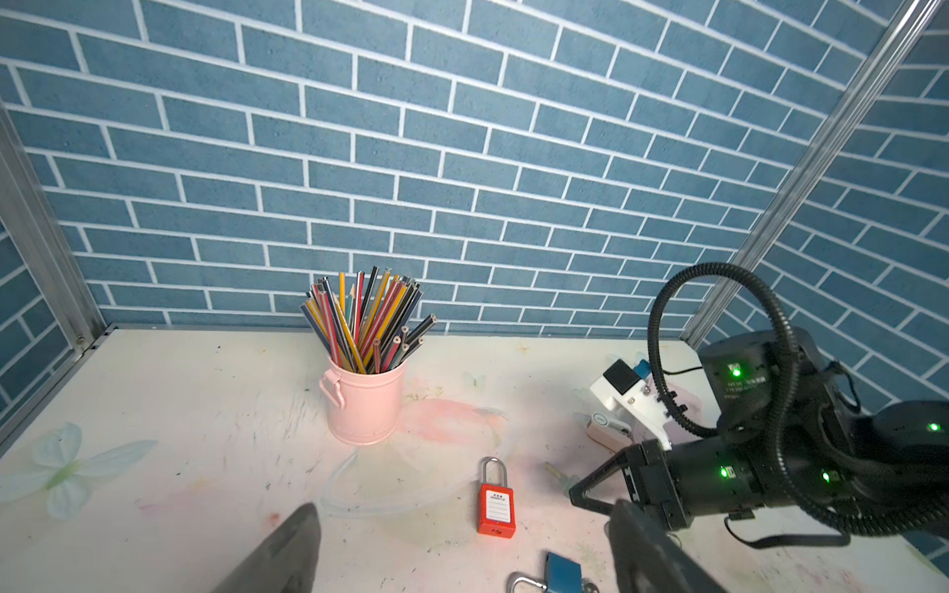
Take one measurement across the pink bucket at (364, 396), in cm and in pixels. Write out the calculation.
Real span ≈ 8.3 cm
Edge pixels: (330, 401), (400, 405)
Span in the image = √((400 − 330)² + (405 − 401)²) = 70 px
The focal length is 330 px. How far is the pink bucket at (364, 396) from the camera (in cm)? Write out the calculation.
Depth = focal length × real span ÷ span in the image = 330 × 8.3 ÷ 70 = 39.1 cm
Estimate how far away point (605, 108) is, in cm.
50.7
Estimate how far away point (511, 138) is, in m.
0.501
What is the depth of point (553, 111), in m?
0.493
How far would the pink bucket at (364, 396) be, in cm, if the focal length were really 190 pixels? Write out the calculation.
Depth = focal length × real span ÷ span in the image = 190 × 8.3 ÷ 70 = 22.5 cm
